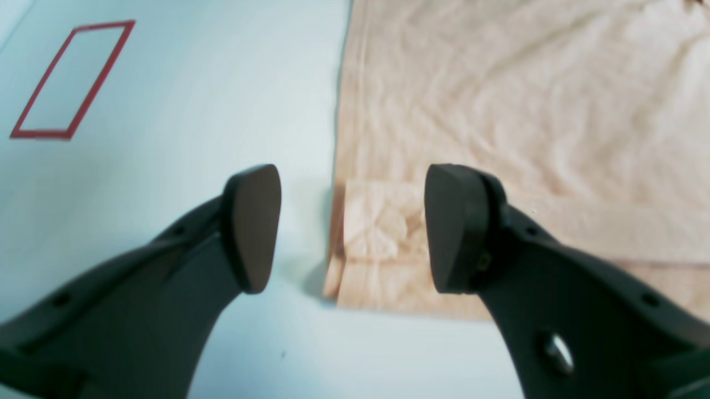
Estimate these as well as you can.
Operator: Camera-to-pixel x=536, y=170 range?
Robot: 22.2 cm
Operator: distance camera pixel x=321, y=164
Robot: 23.7 cm
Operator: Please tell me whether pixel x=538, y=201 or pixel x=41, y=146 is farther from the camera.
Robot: pixel x=41, y=146
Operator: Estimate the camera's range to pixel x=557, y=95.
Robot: 25.5 cm
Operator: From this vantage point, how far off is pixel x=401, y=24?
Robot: 30.4 cm
